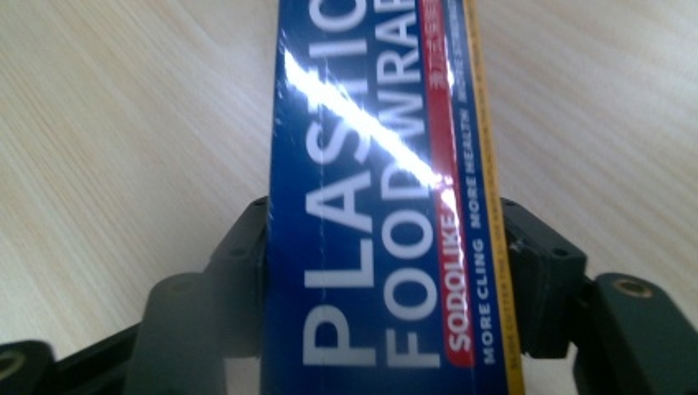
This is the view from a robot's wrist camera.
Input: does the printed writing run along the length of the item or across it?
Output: the writing runs along its length, so it reads sideways in the photo.
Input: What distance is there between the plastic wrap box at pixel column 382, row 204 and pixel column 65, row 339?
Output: Approx. 12.3cm.
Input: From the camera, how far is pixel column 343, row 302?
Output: Approx. 6.1cm.
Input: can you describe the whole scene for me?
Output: a shiny dark blue box labelled plastic food wrap sits between two black gripper fingers. it has white lettering, a red stripe and a yellow-orange edge. behind it is a light wood-grain surface.
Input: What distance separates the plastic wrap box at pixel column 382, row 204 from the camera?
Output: Approx. 6.4cm.
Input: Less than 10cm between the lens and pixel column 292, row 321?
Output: Yes.
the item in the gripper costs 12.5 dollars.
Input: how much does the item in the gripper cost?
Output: it costs 12.5 dollars.
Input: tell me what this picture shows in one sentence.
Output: it shows a blue box of plastic food wrap between the black fingers of a gripper, over a pale wood-look surface.
